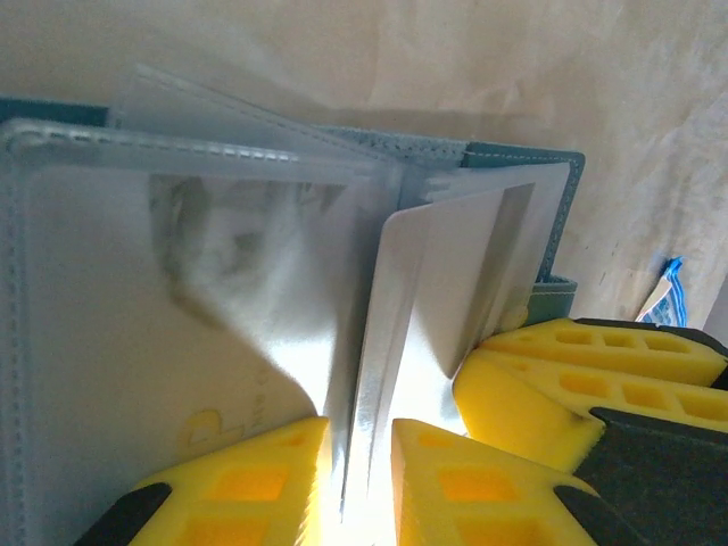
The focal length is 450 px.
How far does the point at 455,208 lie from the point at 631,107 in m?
0.11

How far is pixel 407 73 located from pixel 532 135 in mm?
53

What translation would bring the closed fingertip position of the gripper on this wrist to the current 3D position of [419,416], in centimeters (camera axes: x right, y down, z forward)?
(1.5, 0.2, 2.2)

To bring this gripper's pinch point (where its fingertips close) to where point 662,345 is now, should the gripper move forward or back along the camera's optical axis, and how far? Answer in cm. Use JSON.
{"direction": "forward", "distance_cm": 3.2}

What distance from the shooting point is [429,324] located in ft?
0.34

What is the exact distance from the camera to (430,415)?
12.0 centimetres

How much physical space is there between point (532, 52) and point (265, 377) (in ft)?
0.33

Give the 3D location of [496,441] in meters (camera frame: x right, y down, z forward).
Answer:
(0.034, 0.040, 0.107)

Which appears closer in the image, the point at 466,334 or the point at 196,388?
the point at 196,388

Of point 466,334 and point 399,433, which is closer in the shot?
point 399,433

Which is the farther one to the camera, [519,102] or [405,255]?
[519,102]

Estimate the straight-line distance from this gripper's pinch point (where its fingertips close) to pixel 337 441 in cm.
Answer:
0.9

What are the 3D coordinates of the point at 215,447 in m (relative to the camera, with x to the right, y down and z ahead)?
(-0.025, 0.030, 0.078)

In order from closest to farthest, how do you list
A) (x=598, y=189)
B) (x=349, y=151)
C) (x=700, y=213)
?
(x=349, y=151)
(x=598, y=189)
(x=700, y=213)

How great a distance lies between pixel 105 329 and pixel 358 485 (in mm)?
76

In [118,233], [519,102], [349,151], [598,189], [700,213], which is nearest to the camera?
[118,233]

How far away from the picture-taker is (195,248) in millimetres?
64

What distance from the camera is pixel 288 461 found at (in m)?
0.07

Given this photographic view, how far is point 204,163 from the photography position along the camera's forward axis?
2.42 inches

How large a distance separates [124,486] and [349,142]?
6.8 cm

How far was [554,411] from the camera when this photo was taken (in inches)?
3.69

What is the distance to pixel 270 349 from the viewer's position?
0.08 meters

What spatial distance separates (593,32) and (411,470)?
0.13 metres

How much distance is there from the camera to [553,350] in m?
0.12

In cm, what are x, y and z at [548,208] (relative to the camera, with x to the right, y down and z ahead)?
(5.1, -1.8, 11.7)

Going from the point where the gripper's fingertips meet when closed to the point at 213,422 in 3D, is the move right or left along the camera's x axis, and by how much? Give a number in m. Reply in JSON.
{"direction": "left", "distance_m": 0.025}

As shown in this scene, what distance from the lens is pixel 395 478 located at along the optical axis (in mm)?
83
